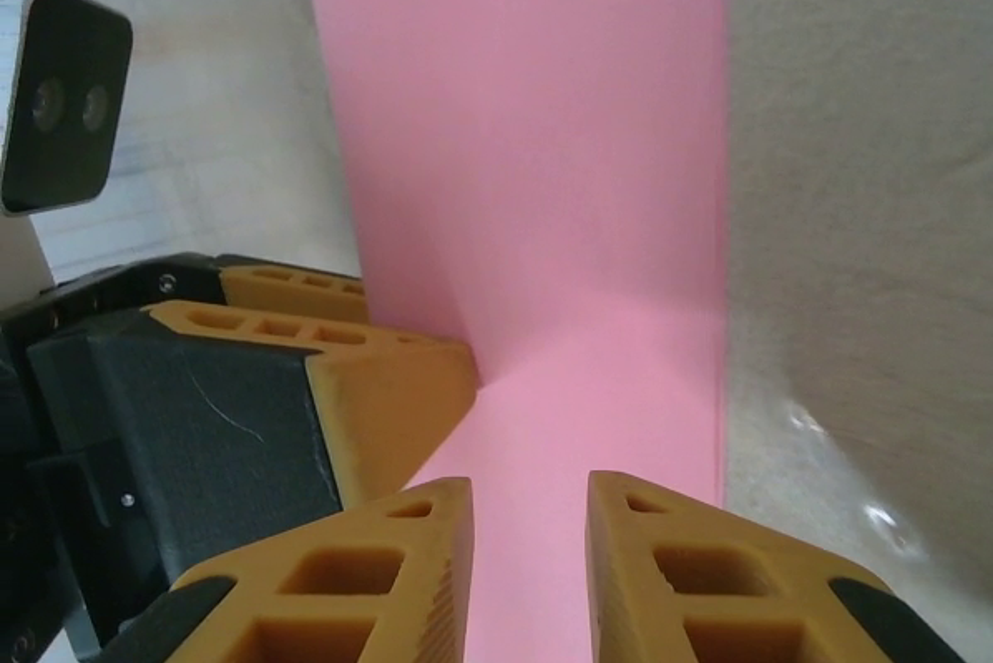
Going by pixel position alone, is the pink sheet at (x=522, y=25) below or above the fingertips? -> above
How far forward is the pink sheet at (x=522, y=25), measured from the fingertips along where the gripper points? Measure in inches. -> 2.1 inches
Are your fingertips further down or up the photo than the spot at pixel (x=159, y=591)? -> up
